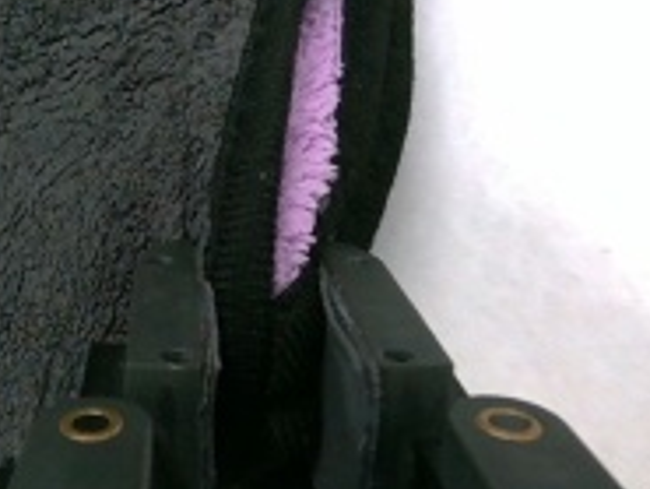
Measured from the camera, point 325,378 is 9 centimetres away.
The 3D distance between point 54,124 and point 332,233 comes to 5 centimetres.
The offset in depth of point 54,124 relative to point 332,233 is 2 centimetres.
From where the picture was taken, point 86,202 is about 11 centimetres away.
